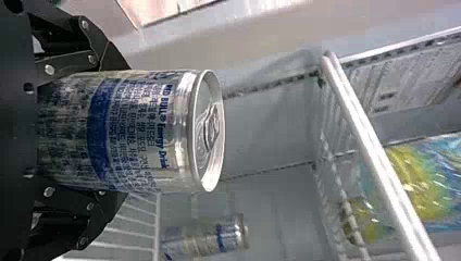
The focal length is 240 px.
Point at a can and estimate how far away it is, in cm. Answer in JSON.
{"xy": [132, 127], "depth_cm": 9.9}
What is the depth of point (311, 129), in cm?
39.3
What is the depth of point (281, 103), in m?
0.321
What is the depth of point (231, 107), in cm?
31.5
